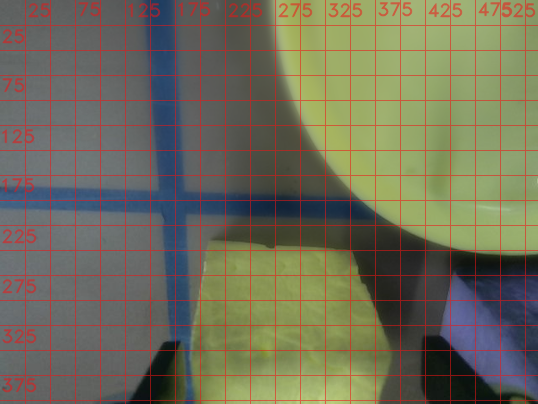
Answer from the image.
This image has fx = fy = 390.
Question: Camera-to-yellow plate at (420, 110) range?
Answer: roughly 140 mm

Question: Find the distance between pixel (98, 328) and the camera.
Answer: roughly 185 mm

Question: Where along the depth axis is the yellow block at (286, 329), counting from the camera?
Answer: roughly 120 mm

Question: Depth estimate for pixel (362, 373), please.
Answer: roughly 115 mm

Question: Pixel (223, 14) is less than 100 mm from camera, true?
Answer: no

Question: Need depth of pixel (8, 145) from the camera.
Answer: roughly 147 mm

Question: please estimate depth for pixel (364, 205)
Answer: roughly 160 mm

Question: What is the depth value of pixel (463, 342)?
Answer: roughly 166 mm

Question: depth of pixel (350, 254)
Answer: roughly 166 mm

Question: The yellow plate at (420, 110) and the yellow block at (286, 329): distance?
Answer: roughly 90 mm

